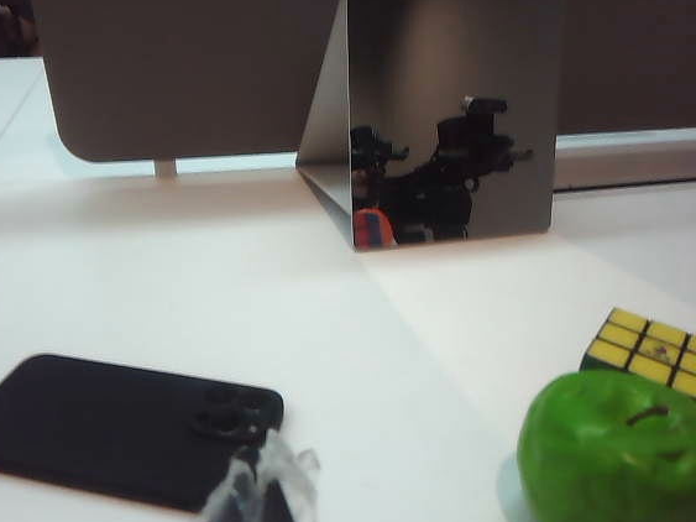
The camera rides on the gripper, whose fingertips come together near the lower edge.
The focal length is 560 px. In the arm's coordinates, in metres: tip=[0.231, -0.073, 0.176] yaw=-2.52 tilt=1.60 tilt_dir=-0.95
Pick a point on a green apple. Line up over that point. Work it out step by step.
Green apple: at (606, 445)
Where the gripper would land: below the picture
Offset right in the picture ≈ 0.120 m
Offset up in the picture ≈ 0.095 m
Picture right, in the arm's axes = (cos(yaw), sin(yaw)) = (cos(-2.52), sin(-2.52)) = (-0.813, -0.582)
Picture up, in the arm's axes = (-sin(yaw), cos(yaw)) = (0.582, -0.813)
Move = offset right · picture right + offset up · picture up = 0.120 · (-0.813, -0.582) + 0.095 · (0.582, -0.813) = (-0.042, -0.147) m
New position = tip + move = (0.231, -0.073) + (-0.042, -0.147) = (0.189, -0.220) m
Length of the move = √((-0.042)² + (-0.147)²) = 0.153 m
Lined up before moving (within 0.02 m)? 0.153 ≥ 0.02, so no
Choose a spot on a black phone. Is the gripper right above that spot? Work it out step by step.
Black phone: at (147, 436)
Where the gripper would land: below the picture
Offset right in the picture ≈ -0.078 m
Offset up in the picture ≈ 0.154 m
Picture right, in the arm's axes = (cos(yaw), sin(yaw)) = (cos(-2.52), sin(-2.52)) = (-0.813, -0.582)
Picture up, in the arm's axes = (-sin(yaw), cos(yaw)) = (0.582, -0.813)
Move = offset right · picture right + offset up · picture up = -0.078 · (-0.813, -0.582) + 0.154 · (0.582, -0.813) = (0.153, -0.080) m
New position = tip + move = (0.231, -0.073) + (0.153, -0.080) = (0.384, -0.153) m
Length of the move = √(0.153² + (-0.080)²) = 0.173 m
Lined up (within 0.02 m)? 0.173 ≥ 0.02, so no
